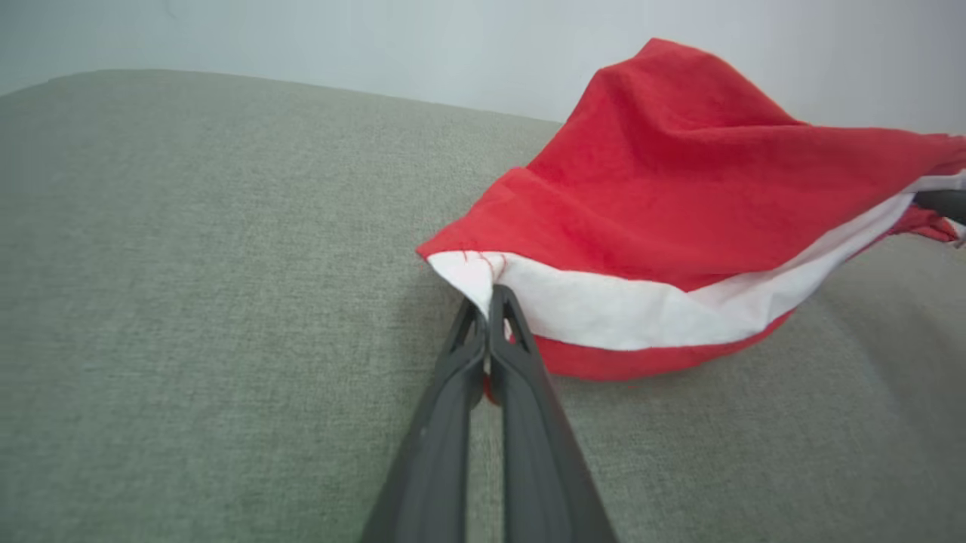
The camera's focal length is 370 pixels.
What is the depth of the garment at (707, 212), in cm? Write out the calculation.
Actual size ≈ 14.4 cm
Edges: (586, 89), (798, 304)
Size in the image = √((798 − 586)² + (304 − 89)²) = 302 px
Depth = focal length × actual size ÷ size in the image = 370 × 14.4 ÷ 302 = 17.6 cm
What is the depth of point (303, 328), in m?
0.14
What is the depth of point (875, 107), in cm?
63.3
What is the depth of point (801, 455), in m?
0.15
